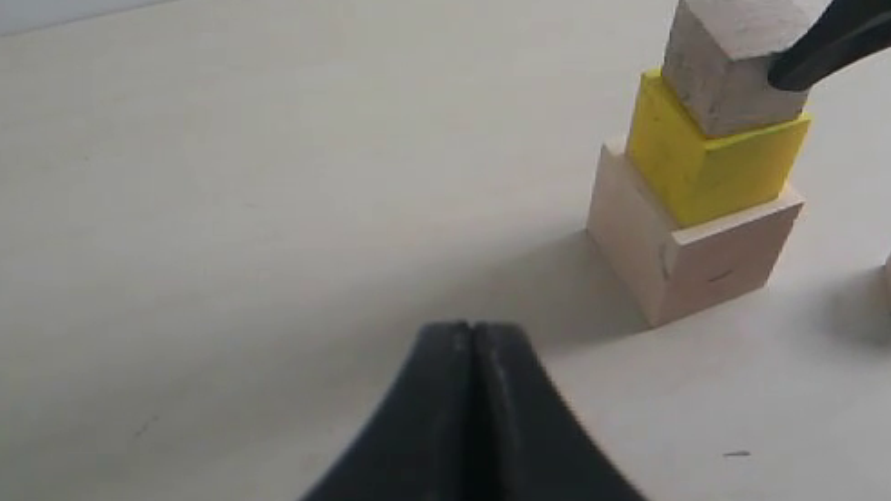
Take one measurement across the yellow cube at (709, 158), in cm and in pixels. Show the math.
True size ≈ 8.2 cm
Opposite edges: (628, 135), (785, 181)
Apparent size = √((785 - 628)² + (181 - 135)²) = 164 px
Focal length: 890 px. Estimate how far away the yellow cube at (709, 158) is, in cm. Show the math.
Distance = focal length · true size / apparent size = 890 · 8.2 / 164 = 44.5 cm
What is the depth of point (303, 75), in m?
0.648
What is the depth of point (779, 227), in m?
0.484
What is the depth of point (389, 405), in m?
0.093
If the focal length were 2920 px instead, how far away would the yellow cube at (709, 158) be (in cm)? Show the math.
Distance = focal length · true size / apparent size = 2920 · 8.2 / 164 = 146.0 cm
